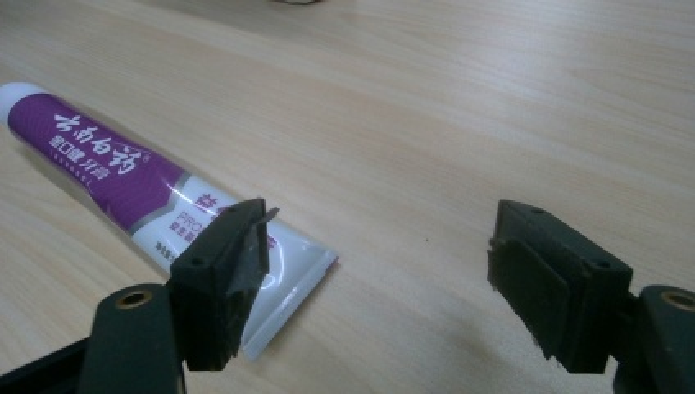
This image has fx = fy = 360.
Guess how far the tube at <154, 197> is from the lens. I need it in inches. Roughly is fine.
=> 6 in
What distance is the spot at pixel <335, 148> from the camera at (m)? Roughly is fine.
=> 0.18 m
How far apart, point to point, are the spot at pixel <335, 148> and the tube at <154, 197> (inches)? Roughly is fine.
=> 3 in
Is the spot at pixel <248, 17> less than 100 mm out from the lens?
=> no
